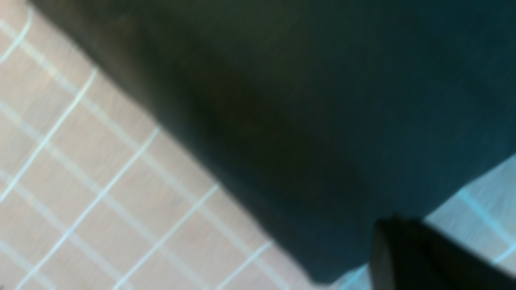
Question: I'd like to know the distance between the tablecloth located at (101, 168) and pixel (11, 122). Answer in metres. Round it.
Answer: Around 0.06 m.

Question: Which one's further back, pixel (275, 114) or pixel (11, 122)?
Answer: Pixel (11, 122).

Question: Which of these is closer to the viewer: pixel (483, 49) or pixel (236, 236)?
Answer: Pixel (483, 49).

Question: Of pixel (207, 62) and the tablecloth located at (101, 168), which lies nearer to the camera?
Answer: Pixel (207, 62).

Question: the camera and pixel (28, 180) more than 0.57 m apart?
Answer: No.

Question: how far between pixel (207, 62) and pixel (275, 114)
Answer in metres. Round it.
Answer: Around 0.04 m.

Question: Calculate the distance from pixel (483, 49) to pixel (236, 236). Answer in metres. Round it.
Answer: Around 0.17 m.

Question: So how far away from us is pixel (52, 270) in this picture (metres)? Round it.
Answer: Around 0.25 m.

